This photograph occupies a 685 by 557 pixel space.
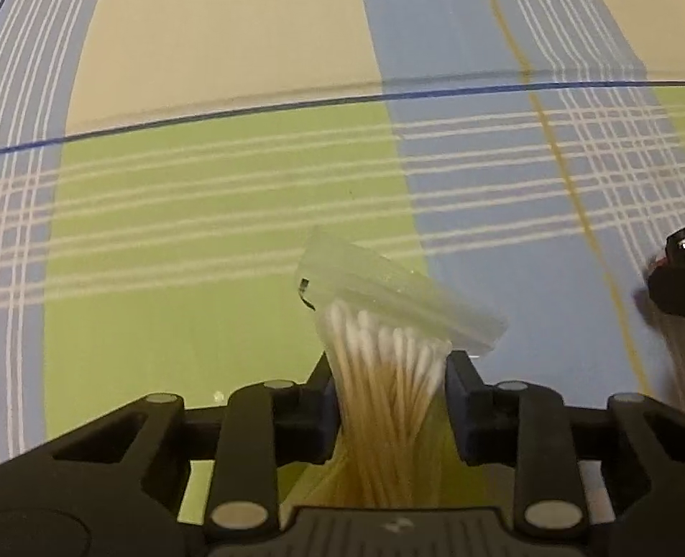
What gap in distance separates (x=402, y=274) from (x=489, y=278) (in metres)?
0.051

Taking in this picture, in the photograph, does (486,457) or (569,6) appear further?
(569,6)

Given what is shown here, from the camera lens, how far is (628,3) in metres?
0.262

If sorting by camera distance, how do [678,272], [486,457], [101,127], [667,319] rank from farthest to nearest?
1. [101,127]
2. [667,319]
3. [678,272]
4. [486,457]

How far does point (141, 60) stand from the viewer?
0.230m

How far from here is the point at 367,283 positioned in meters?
0.152

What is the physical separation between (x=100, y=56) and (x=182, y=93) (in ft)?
0.183

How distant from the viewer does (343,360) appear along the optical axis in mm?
138

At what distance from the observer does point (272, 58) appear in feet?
0.759

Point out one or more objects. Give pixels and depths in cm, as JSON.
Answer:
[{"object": "checked cloth", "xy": [241, 12], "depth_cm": 24.3}]

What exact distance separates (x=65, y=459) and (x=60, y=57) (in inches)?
9.07

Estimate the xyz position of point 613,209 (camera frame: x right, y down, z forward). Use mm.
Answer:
(116, -29, 208)

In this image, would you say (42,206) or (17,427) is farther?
(42,206)

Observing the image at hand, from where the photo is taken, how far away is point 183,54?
0.761 ft

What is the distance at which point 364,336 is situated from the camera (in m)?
0.143

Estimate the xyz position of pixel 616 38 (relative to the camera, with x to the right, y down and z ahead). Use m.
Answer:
(0.151, -0.132, 0.249)

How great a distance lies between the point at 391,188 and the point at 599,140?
0.104 meters

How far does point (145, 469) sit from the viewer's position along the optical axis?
74 mm
